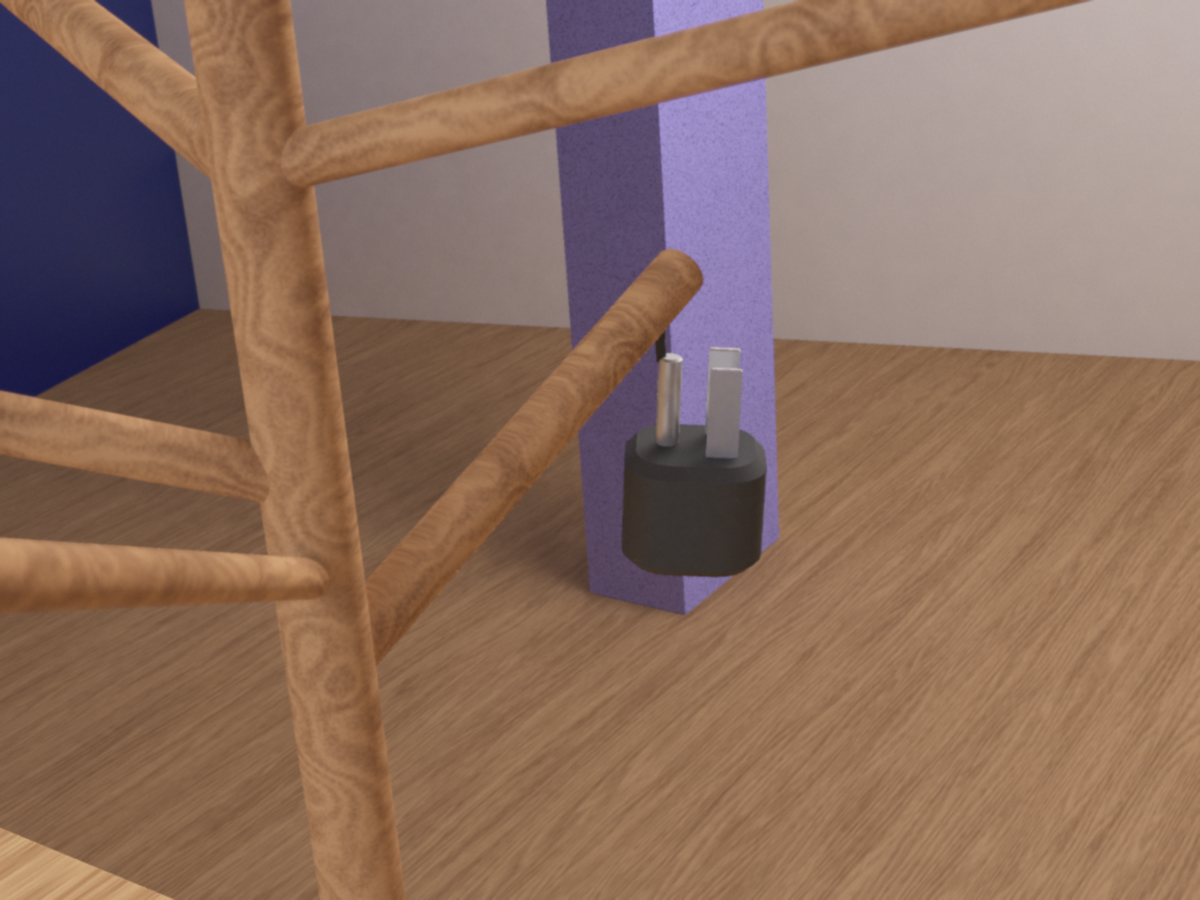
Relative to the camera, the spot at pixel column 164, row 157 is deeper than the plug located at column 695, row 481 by 3722 mm.
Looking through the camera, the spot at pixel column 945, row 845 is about 1972 mm away.
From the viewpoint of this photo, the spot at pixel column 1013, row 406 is 3256 mm away.
